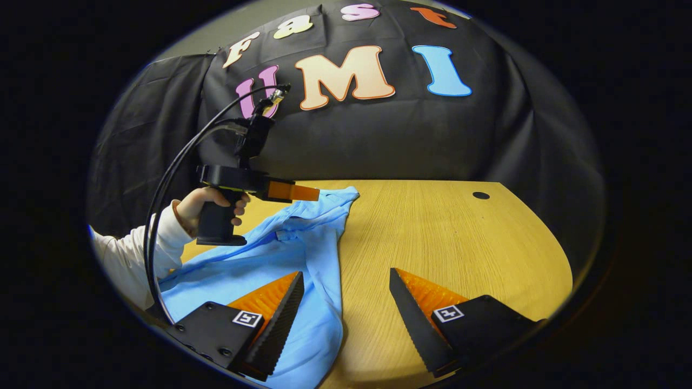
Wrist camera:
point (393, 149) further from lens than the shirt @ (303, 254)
yes
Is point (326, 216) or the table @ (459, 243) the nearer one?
the table @ (459, 243)
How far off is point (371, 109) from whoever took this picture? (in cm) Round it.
around 52 centimeters
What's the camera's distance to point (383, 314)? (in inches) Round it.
around 6 inches
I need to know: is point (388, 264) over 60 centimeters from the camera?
no
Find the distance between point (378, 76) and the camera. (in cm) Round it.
around 45 centimeters
